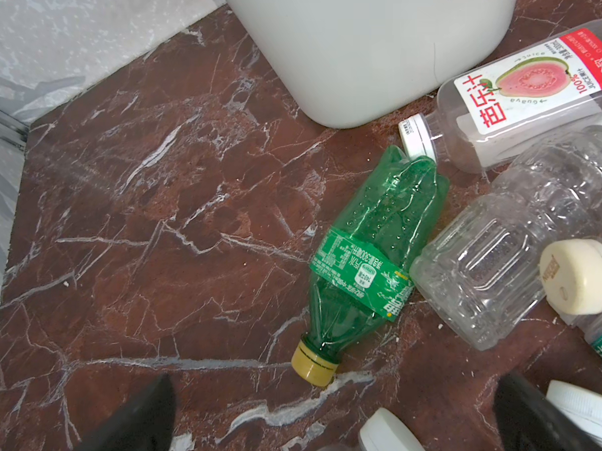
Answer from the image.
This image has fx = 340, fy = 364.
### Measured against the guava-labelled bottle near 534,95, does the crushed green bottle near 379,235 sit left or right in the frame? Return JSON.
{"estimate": "left"}

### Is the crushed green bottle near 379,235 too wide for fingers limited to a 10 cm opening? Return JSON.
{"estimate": false}

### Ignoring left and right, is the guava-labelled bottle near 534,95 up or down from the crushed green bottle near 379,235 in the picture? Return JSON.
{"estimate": "up"}

